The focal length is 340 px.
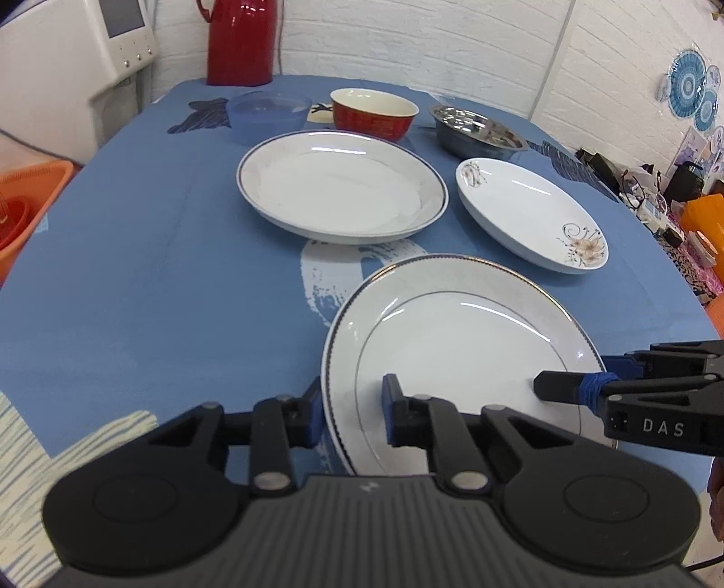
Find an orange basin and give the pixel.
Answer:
(54,179)

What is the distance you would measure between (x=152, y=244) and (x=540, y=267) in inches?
13.02

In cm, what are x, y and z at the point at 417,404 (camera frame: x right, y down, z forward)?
(1.4, 3.4, 10.5)

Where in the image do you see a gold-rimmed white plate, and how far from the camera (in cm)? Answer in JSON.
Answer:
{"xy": [452, 343], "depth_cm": 19.3}

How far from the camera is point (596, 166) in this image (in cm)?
80.0

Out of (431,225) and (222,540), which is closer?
(222,540)

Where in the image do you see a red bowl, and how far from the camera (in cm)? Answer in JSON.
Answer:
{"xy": [373, 115], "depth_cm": 32.3}

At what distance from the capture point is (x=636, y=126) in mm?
786

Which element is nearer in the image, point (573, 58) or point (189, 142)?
point (189, 142)

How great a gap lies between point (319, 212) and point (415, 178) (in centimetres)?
10.6

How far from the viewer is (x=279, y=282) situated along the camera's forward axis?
0.213 meters

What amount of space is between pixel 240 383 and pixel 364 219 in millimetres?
161

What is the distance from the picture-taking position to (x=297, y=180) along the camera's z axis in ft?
0.925

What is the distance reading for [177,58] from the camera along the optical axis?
1.623 feet

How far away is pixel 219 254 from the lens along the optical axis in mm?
219

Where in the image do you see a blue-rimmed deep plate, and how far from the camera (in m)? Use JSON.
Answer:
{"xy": [342, 190], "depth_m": 0.285}

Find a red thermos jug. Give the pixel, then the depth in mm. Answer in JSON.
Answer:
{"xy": [239, 40], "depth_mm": 440}

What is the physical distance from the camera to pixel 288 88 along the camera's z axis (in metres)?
0.519

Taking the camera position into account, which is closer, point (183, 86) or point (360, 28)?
point (183, 86)

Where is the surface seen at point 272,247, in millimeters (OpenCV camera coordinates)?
(-74, -38, 233)

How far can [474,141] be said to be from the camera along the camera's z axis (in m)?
0.367

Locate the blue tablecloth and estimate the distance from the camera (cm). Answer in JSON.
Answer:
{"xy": [135, 271], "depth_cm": 19.4}

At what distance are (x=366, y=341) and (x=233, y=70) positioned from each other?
60.5 cm
